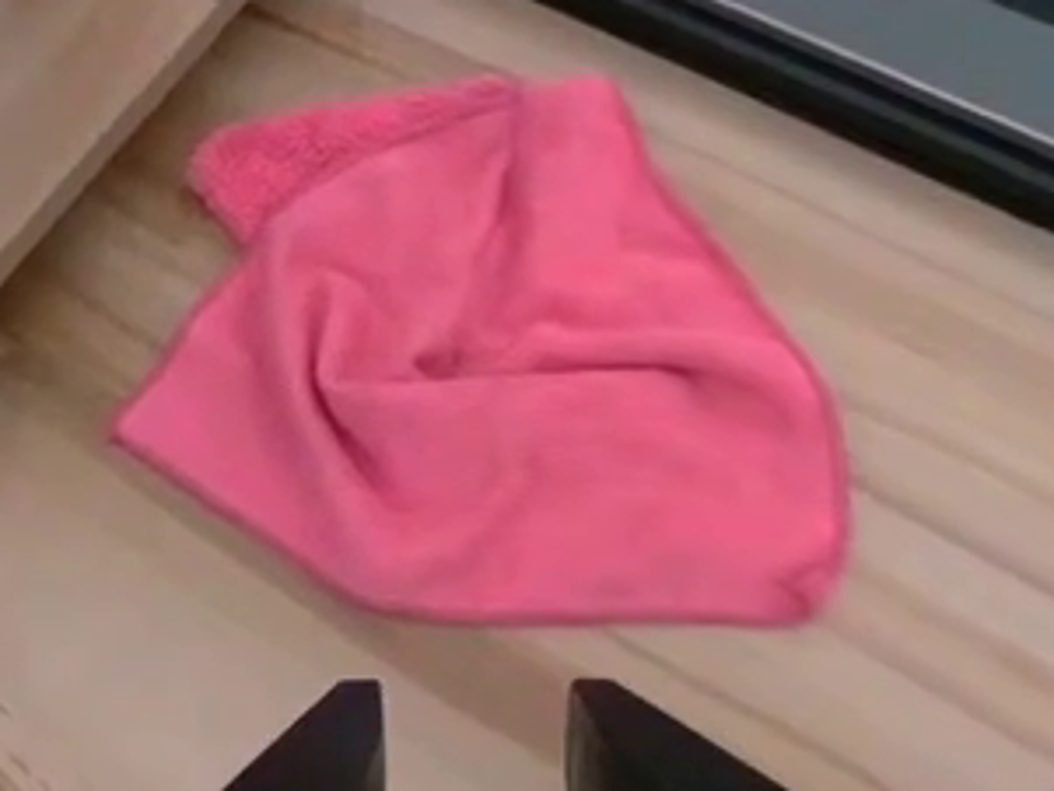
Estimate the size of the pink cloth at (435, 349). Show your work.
Real span ≈ 23.3 cm
Edge pixels: (173, 349), (796, 349)
Apparent span = 796 - 173 = 623 px
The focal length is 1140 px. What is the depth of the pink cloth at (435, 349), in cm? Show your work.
Depth = focal length · real span / apparent span = 1140 · 23.3 / 623 = 42.6 cm
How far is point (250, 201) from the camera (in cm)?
45.6
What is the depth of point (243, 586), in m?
0.413
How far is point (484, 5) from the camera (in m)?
0.496
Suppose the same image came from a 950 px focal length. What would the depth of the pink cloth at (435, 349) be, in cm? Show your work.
Depth = focal length · real span / apparent span = 950 · 23.3 / 623 = 35.5 cm
